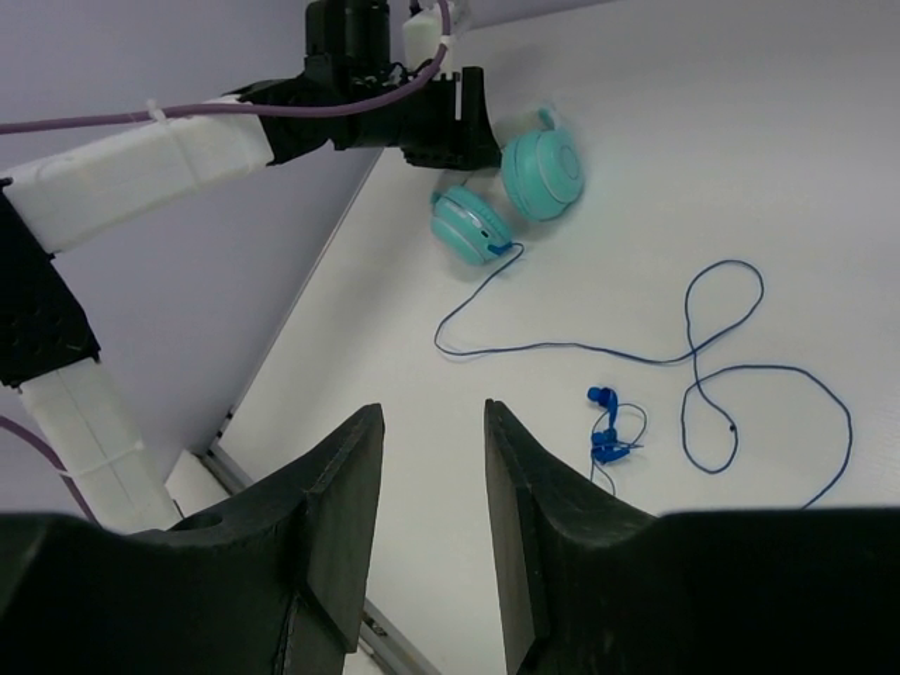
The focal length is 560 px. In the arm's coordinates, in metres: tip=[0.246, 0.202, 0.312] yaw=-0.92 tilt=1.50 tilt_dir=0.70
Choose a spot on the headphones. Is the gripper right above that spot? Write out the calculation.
Headphones: at (542, 175)
Going straight down, the gripper lands at: (720, 586)
Gap right in the picture ≈ -0.043 m
Gap up in the picture ≈ 0.335 m
Picture right, in the arm's axes = (cos(yaw), sin(yaw)) = (cos(-0.92), sin(-0.92)) = (0.606, -0.796)
Picture up, in the arm's axes = (-sin(yaw), cos(yaw)) = (0.796, 0.606)
Move = gap right · picture right + gap up · picture up = -0.043 · (0.606, -0.796) + 0.335 · (0.796, 0.606) = (0.241, 0.237) m
Goal = tip + move = (0.246, 0.202) + (0.241, 0.237) = (0.487, 0.439) m
Length of the move = √(0.241² + 0.237²) = 0.338 m
Lined up (within 0.02 m)? 0.338 ≥ 0.02, so no
